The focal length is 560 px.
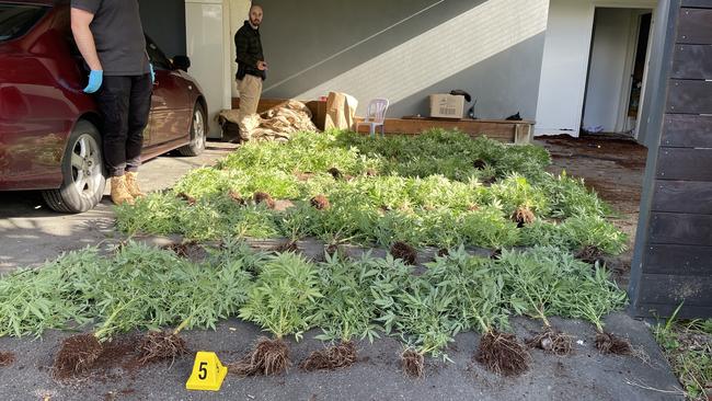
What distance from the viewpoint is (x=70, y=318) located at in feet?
8.89

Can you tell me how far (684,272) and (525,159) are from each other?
3.91m

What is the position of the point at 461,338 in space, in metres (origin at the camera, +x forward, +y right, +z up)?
(2.69, 0.51, -0.66)

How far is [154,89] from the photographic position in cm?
570

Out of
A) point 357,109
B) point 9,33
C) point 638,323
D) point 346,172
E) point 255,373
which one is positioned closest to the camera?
point 255,373

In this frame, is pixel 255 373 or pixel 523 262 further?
pixel 523 262

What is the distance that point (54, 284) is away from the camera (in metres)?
2.84

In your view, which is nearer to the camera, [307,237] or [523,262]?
[523,262]

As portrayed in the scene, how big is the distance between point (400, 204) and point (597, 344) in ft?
7.93

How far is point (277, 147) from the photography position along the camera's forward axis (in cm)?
721

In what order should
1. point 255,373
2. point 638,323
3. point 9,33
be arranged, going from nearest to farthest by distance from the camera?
point 255,373, point 638,323, point 9,33

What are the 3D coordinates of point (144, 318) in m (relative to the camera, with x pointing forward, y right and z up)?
(2.67, -1.02, -0.57)

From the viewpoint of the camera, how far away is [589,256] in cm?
364

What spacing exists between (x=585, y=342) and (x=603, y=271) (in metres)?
0.62

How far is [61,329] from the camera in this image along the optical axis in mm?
2641

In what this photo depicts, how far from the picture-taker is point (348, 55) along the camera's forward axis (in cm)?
1023

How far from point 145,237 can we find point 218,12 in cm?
577

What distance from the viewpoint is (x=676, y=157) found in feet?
9.16

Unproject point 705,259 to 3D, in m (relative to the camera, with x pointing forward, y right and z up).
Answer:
(2.88, 1.81, -0.30)

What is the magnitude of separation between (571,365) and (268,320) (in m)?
1.40

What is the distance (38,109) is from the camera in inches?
152

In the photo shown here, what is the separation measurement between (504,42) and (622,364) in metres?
8.54
